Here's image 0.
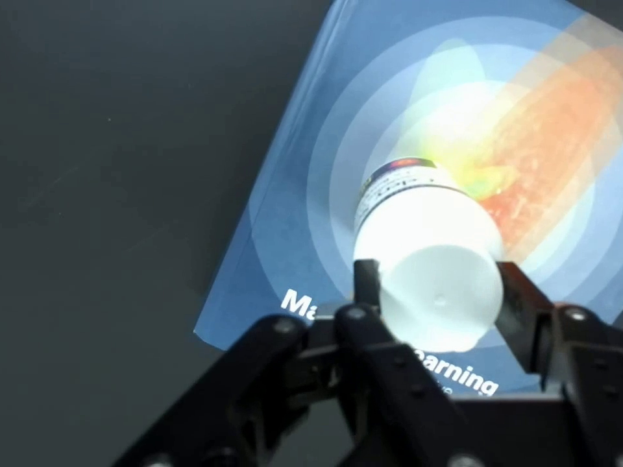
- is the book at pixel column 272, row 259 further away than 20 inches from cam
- No.
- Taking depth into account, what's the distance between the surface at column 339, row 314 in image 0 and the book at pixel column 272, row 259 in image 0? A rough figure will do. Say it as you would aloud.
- Five inches.
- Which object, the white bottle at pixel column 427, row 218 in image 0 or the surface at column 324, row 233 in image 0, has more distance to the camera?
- The surface at column 324, row 233 in image 0.
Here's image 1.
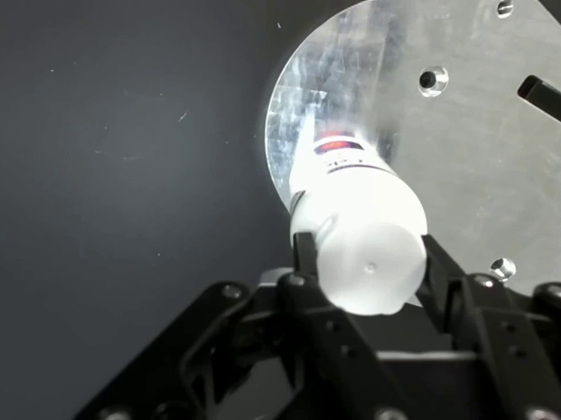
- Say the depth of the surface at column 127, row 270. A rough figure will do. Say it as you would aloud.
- Twelve inches.
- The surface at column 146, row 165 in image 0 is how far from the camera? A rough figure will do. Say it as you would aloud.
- Twelve inches.
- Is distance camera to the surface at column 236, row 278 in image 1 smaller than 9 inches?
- No.
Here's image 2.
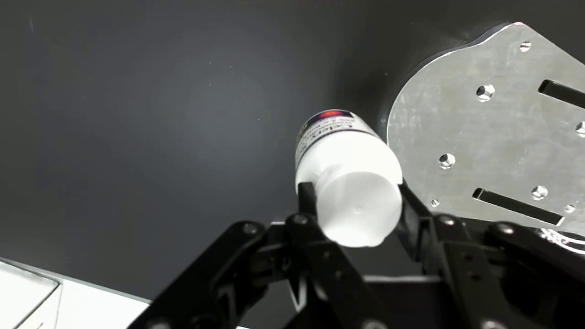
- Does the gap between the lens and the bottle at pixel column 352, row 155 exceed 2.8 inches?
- Yes.
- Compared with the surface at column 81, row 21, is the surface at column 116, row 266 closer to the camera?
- No.
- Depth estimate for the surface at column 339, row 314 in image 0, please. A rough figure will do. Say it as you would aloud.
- Five inches.
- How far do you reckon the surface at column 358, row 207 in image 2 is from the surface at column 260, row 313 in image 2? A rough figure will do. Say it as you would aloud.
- Fourteen inches.
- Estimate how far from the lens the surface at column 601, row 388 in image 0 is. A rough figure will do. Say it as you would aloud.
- Three inches.
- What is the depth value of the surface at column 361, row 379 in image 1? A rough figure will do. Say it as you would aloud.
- Three inches.
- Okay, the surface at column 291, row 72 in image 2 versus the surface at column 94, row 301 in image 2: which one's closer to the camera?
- The surface at column 291, row 72 in image 2.
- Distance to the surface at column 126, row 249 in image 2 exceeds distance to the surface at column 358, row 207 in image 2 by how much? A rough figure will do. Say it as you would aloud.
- Eleven inches.
